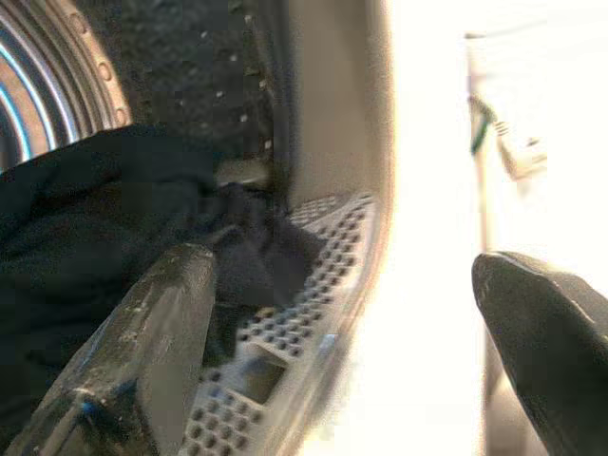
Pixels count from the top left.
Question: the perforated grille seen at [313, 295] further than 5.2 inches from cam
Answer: yes

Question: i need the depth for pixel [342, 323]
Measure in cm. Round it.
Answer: 21 centimetres

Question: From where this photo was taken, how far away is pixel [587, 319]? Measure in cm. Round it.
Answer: 6 centimetres

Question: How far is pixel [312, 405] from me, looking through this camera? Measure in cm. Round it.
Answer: 19 centimetres

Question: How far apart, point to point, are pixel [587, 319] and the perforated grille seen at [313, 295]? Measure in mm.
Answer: 170 millimetres

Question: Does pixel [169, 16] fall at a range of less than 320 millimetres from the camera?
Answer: no

